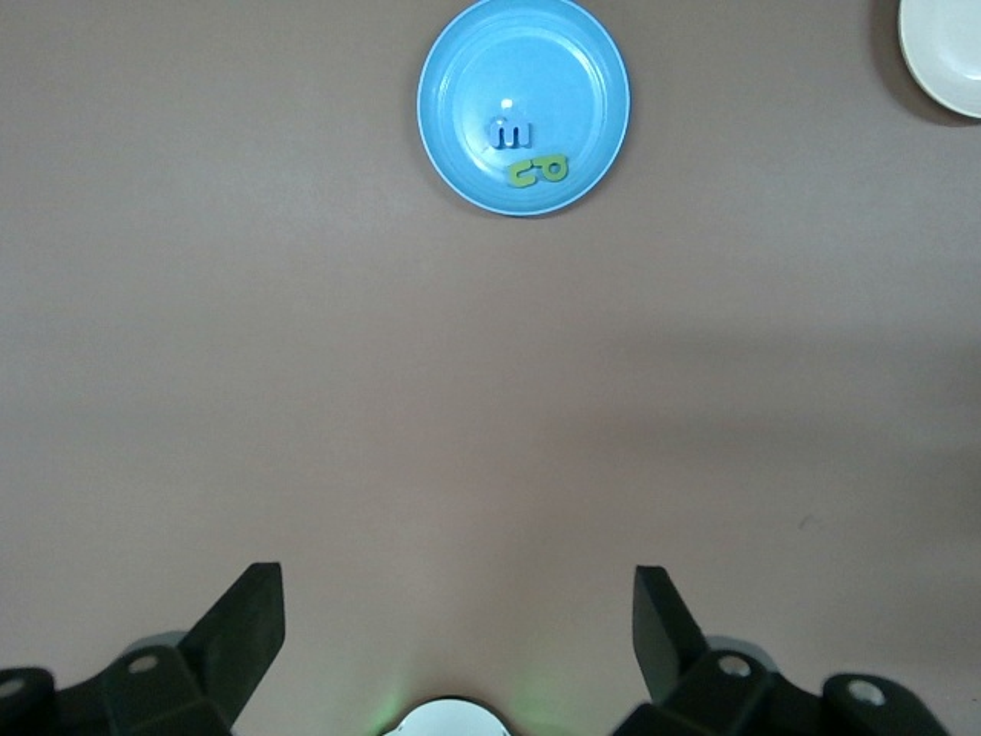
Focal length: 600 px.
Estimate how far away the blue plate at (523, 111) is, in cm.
56.6
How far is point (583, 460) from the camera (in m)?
0.647
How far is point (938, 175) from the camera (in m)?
0.577
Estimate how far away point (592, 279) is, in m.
0.608
